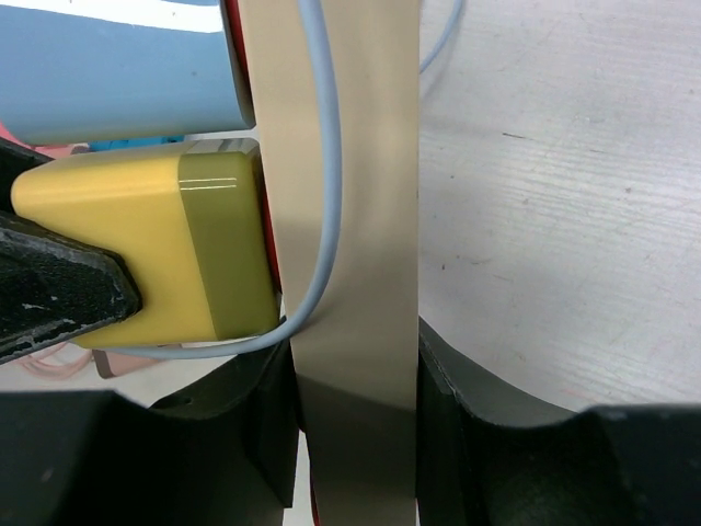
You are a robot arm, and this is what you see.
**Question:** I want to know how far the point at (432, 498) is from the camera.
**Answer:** 9.0 centimeters

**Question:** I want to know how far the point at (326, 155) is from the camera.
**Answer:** 7.5 centimeters

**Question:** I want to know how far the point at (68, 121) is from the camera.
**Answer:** 7.4 centimeters

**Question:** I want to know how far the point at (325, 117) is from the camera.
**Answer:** 7.2 centimeters

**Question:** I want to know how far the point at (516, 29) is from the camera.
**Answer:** 18.6 centimeters

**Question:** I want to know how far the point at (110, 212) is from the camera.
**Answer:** 7.8 centimeters

